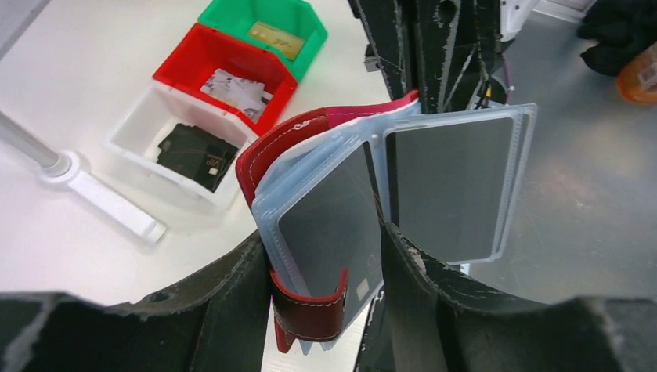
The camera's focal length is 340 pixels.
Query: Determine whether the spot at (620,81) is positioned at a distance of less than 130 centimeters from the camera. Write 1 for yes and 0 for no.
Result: 1
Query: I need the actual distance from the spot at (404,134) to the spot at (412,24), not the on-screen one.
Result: roughly 5.1 centimeters
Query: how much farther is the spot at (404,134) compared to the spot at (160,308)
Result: roughly 8.0 centimeters
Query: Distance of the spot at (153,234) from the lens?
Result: roughly 46.9 centimeters
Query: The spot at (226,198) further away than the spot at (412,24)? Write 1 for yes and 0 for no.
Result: 1
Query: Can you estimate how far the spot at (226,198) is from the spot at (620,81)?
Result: roughly 75.9 centimeters
